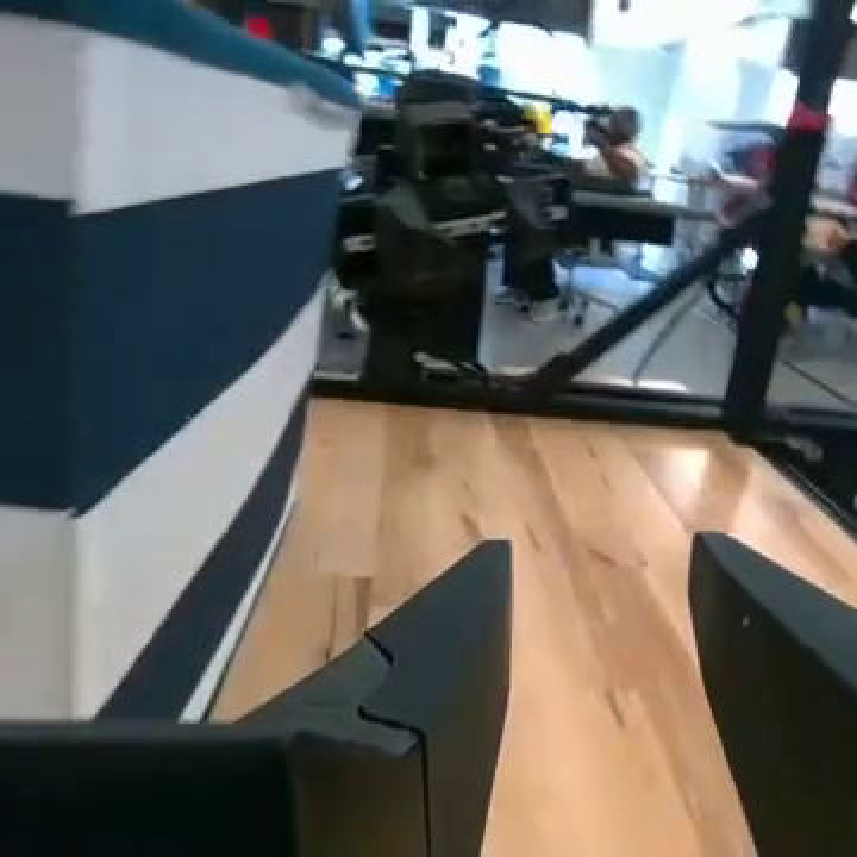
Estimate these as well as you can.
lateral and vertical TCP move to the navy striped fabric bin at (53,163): 9.8 cm to the left / 5.5 cm up
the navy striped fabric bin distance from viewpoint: 13.8 cm
